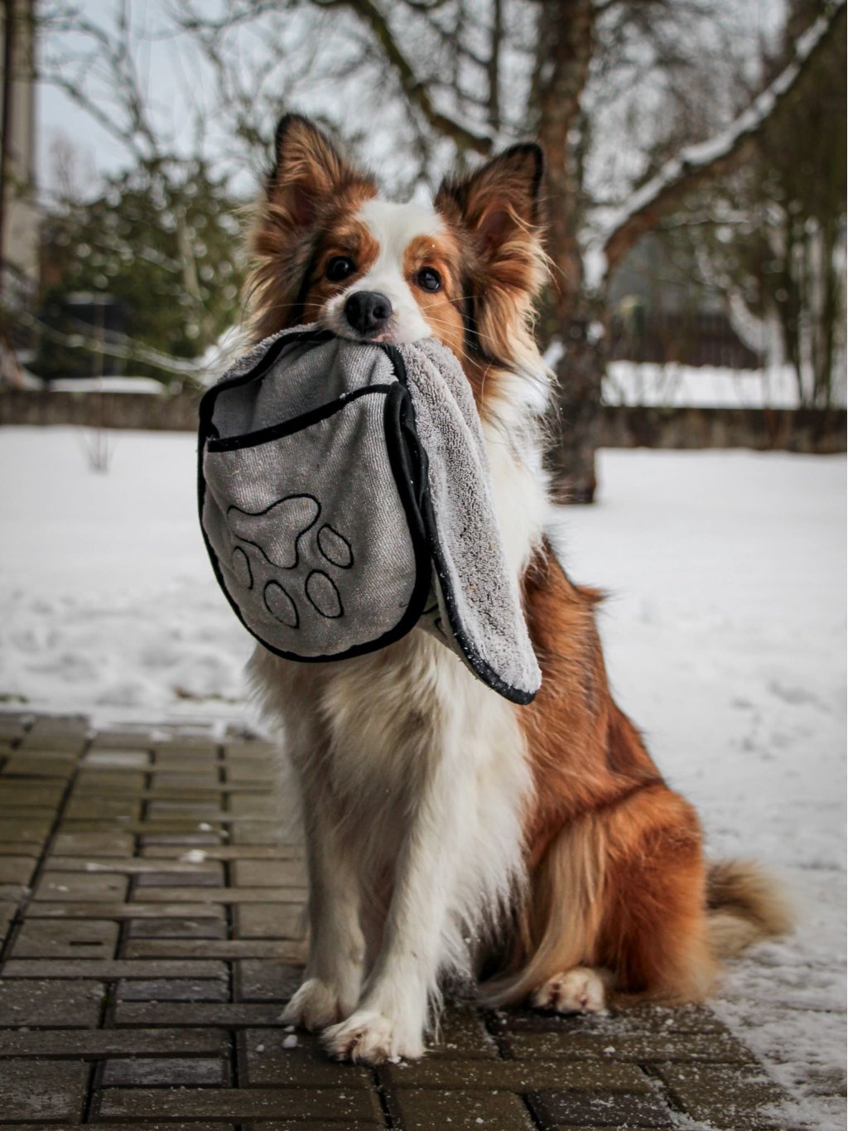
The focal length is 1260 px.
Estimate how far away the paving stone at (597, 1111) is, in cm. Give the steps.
Edges: (530, 1111), (669, 1111)
True size ≈ 26.1 cm
Size in the image = 669 − 530 = 139 px
Depth = focal length × true size ÷ size in the image = 1260 × 26.1 ÷ 139 = 236.6 cm
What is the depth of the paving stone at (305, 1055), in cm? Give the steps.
Edges: (240, 1069), (370, 1071)
True size ≈ 25.7 cm
Size in the image = √((370 − 240)² + (1071 − 1069)²) = 130 px
Depth = focal length × true size ÷ size in the image = 1260 × 25.7 ÷ 130 = 249.1 cm
